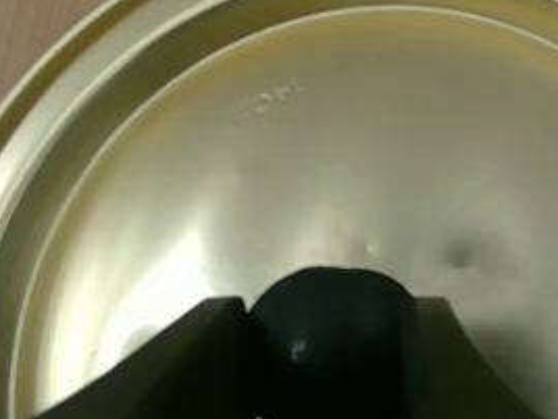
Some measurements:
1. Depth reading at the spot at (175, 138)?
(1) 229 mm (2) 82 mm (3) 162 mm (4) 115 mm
(3) 162 mm
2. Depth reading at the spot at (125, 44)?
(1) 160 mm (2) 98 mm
(1) 160 mm
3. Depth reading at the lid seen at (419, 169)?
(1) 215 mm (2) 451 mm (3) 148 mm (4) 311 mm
(3) 148 mm
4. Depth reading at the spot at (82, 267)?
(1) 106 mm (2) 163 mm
(2) 163 mm
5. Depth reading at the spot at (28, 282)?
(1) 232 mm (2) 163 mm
(2) 163 mm
